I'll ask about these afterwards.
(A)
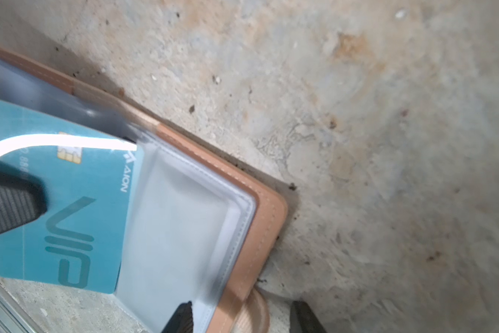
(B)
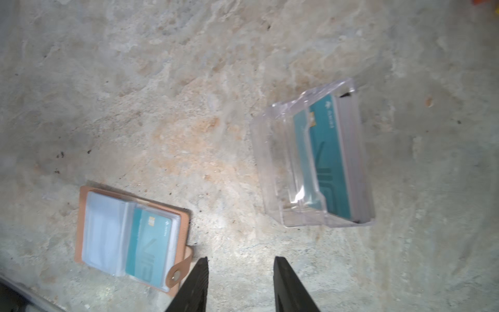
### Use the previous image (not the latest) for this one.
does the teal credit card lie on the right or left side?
Left.

